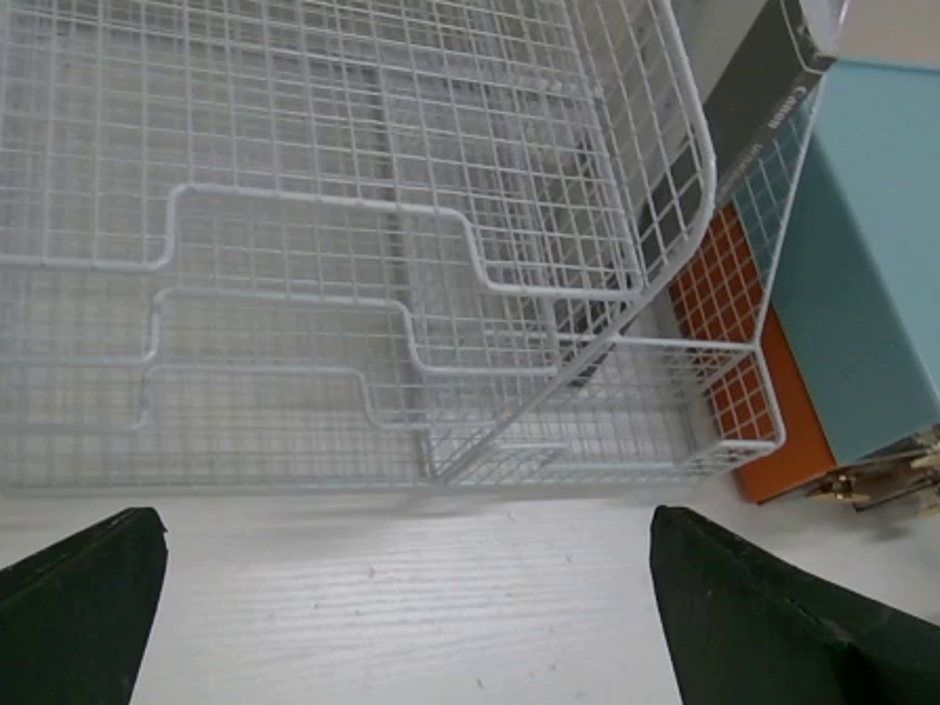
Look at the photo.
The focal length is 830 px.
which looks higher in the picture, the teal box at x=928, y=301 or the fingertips The teal box at x=928, y=301.
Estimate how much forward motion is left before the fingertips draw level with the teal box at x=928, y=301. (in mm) Roughly 240 mm.
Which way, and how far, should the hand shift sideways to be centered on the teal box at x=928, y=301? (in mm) 266 mm right.
